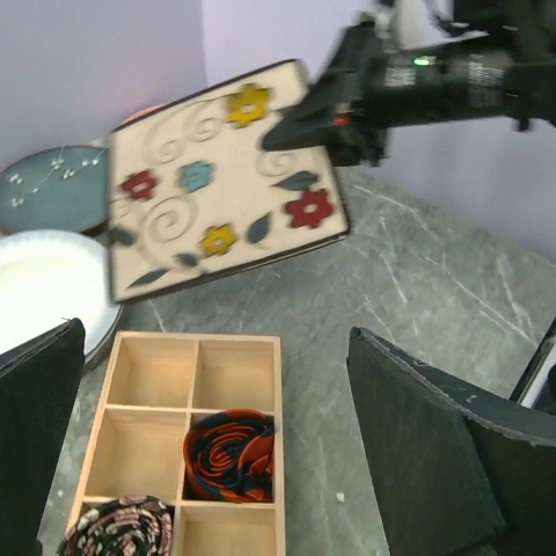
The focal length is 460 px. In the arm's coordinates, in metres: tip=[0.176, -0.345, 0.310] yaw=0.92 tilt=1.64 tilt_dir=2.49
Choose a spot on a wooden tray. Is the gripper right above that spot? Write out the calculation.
Wooden tray: pixel (167, 381)
Where the gripper would land: (216, 554)
Offset right in the image ≈ -0.056 m
Offset up in the image ≈ 0.154 m
Image right, in the arm's axes = (cos(yaw), sin(yaw)) = (cos(0.92), sin(0.92)) = (0.606, 0.796)
Image up, in the arm's axes = (-sin(yaw), cos(yaw)) = (-0.796, 0.606)
Move = offset right * image right + offset up * image up = -0.056 * (0.606, 0.796) + 0.154 * (-0.796, 0.606) = (-0.157, 0.049) m
Target = tip + move = (0.176, -0.345) + (-0.157, 0.049) = (0.019, -0.296) m
Distance to move = sqrt((-0.157)^2 + 0.049^2) = 0.164 m
Lined up (within 0.02 m)? 0.164 >= 0.02, so no
